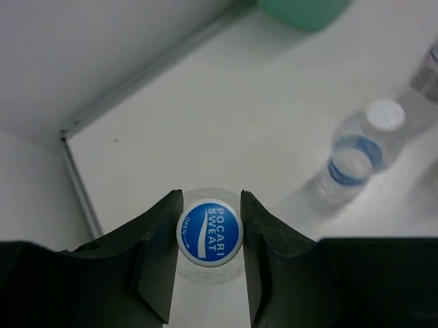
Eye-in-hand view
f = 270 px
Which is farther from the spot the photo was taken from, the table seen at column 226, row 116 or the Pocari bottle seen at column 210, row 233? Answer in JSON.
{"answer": "table"}
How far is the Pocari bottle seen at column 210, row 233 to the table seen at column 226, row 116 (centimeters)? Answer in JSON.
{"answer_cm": 44.3}
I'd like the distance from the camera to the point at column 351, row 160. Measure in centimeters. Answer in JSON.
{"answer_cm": 28.2}
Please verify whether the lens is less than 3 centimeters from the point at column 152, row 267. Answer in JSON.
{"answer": false}
